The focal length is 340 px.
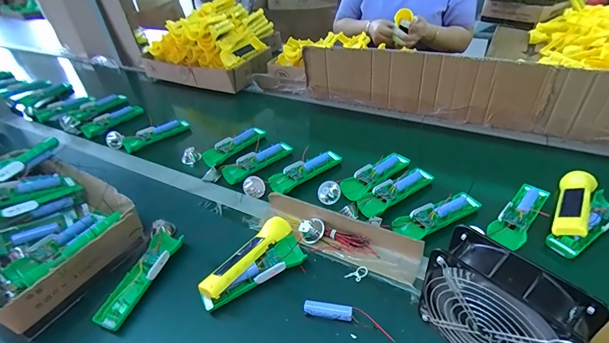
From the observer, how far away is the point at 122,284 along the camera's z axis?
51.9 cm

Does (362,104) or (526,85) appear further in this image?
(362,104)

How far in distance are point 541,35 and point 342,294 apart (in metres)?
1.21

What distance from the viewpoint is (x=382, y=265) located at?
1.718ft

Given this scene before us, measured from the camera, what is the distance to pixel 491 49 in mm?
1230

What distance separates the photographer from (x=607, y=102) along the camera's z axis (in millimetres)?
671

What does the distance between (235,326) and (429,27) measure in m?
1.06

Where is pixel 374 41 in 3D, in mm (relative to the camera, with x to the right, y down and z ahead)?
(232, -432, 1128)

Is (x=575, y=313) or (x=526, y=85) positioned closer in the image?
(x=575, y=313)

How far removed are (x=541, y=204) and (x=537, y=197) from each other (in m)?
0.01

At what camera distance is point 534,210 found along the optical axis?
22.66 inches

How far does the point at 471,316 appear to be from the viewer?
1.212 ft

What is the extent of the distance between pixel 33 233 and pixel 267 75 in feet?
2.34

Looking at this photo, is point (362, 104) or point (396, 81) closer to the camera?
point (396, 81)

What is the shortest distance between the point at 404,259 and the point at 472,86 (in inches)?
18.87

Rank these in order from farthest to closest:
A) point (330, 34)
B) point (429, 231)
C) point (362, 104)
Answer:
point (330, 34)
point (362, 104)
point (429, 231)

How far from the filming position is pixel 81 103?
113.0 centimetres

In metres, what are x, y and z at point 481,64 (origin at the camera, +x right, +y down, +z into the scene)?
(0.387, -0.234, 0.741)

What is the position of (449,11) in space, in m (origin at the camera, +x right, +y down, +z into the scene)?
(0.512, -0.564, 1.198)

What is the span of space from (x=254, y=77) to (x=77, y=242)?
69.0 centimetres

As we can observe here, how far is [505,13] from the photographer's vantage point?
129.7 cm

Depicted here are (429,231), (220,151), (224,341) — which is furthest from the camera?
(220,151)

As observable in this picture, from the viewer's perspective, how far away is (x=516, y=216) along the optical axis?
558 millimetres
